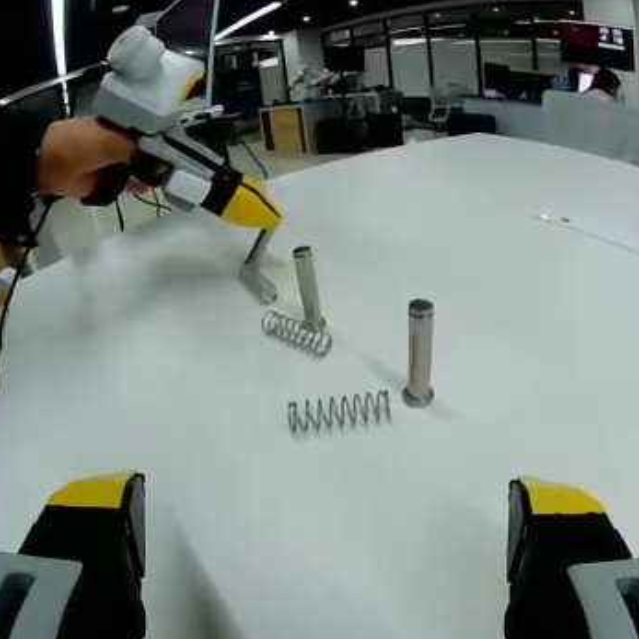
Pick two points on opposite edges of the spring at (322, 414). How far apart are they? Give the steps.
True size ≈ 5.4 cm
Edge pixels: (287, 419), (389, 405)
Size in pixels = √((389 - 287)² + (419 - 405)²) = 103 px
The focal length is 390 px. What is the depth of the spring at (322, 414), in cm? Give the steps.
Depth = focal length × true size / size in pixels = 390 × 5.4 / 103 = 20.4 cm
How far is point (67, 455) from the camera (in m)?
0.187
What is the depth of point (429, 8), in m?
4.397
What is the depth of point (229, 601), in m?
0.118
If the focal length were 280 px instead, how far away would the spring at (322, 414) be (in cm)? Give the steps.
Depth = focal length × true size / size in pixels = 280 × 5.4 / 103 = 14.7 cm
